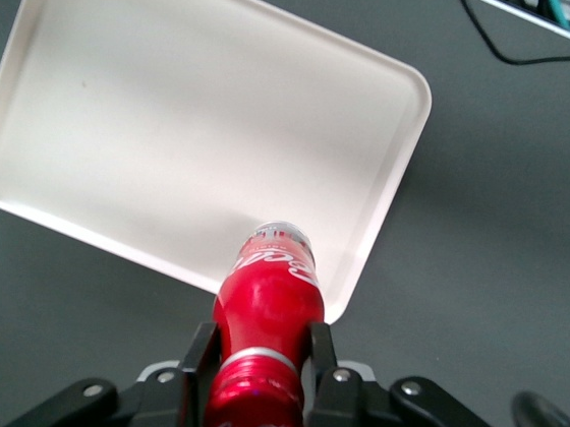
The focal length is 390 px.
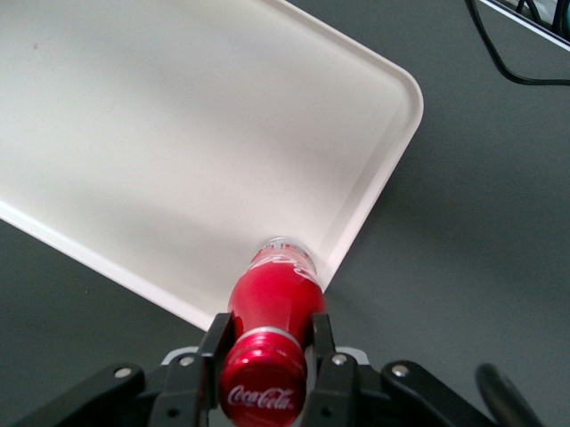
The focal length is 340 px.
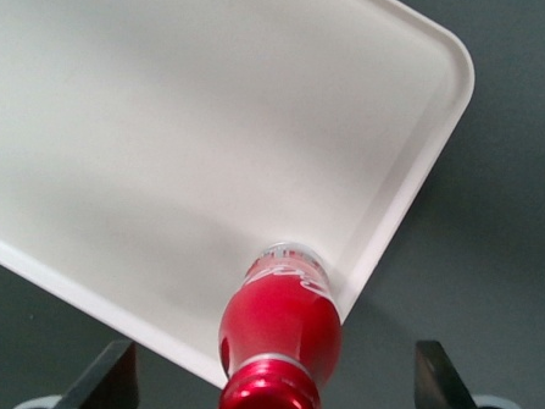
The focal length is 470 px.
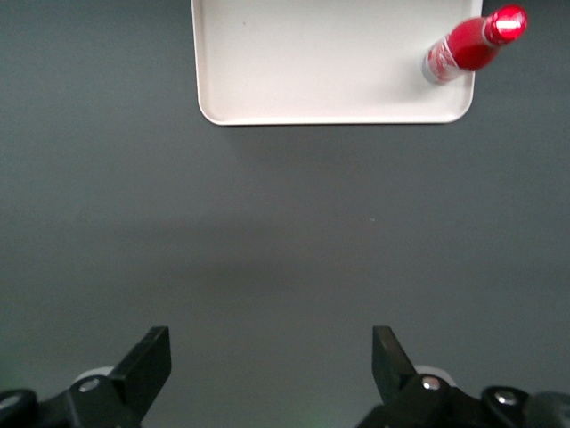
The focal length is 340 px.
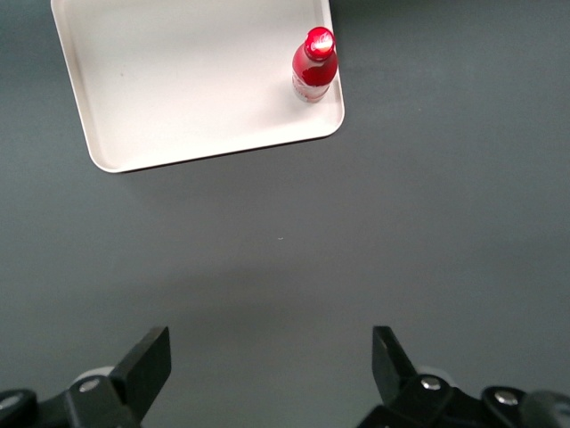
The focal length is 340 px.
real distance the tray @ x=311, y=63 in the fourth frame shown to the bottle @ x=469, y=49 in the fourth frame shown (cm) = 20.7
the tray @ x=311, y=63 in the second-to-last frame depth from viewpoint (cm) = 47.4
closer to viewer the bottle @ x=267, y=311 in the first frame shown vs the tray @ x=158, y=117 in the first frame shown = bottle
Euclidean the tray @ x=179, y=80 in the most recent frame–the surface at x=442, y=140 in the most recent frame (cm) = 39.9
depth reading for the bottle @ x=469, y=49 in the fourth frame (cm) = 33.7
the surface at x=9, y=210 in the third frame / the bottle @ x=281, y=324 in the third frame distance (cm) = 22.3
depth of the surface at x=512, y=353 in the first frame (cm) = 40.2
